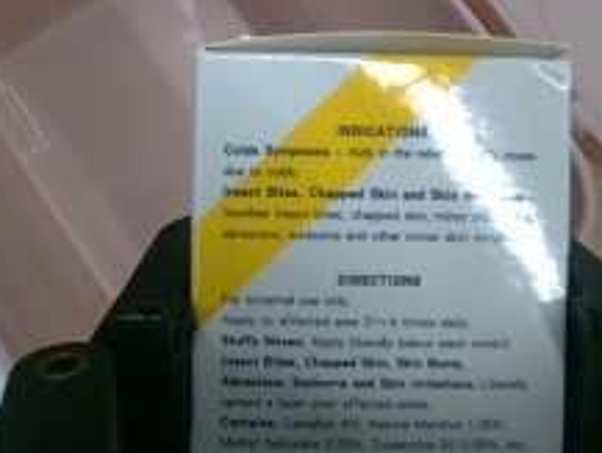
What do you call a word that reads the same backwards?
A palindrome
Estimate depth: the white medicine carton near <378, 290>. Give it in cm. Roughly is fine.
About 8 centimeters from the camera.
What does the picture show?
A white carton printed with indications and directions for a skin and cold remedy stands in front of dark gripper parts, with a pale pink surface behind.
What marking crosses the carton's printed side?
A diagonal yellow stripe
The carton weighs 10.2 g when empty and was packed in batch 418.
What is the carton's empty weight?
10.2 g
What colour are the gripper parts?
They are black.
